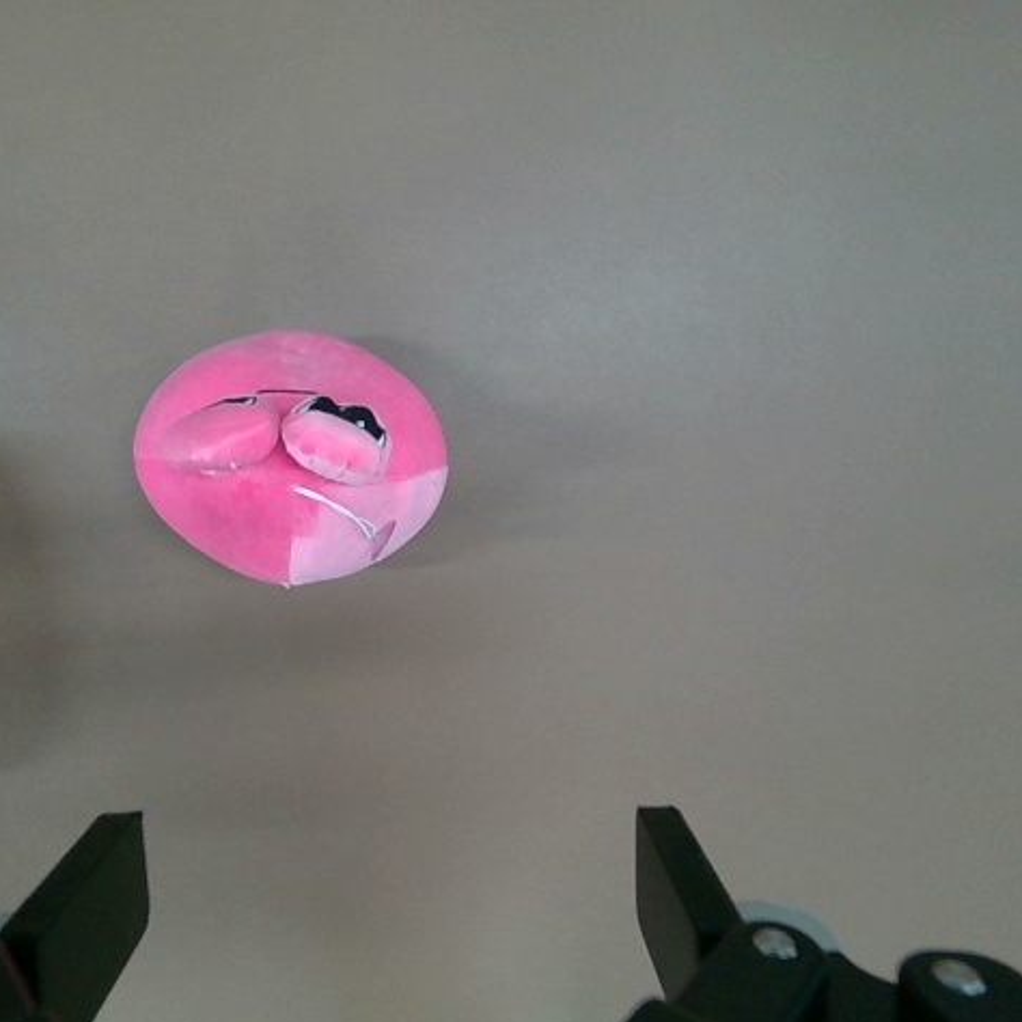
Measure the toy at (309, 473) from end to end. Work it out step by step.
Physical size ≈ 16.1 cm
Edges: (194, 358), (390, 553)
Size in pixels = sqrt((390 - 194)^2 + (553 - 358)^2) = 276 px
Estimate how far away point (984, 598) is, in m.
0.599
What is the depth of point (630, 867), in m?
0.639
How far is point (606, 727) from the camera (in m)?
0.621
